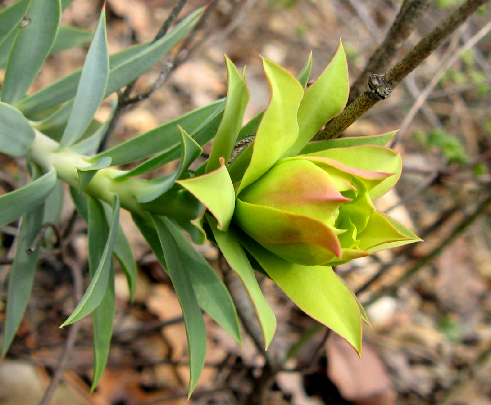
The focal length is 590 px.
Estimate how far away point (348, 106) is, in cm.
14.1
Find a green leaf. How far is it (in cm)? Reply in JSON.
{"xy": [108, 295], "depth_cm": 16.9}
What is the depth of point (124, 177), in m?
0.159
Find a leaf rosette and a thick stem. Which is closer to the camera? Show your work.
Leaf rosette: at (300, 195), depth ≈ 13.1 cm
Thick stem: at (97, 182), depth ≈ 16.1 cm
Compare the depths: 13.1 < 16.1
Closer to the camera: leaf rosette
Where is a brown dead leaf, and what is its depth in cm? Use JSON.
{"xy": [356, 372], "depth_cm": 29.5}
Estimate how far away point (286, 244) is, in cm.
13.2
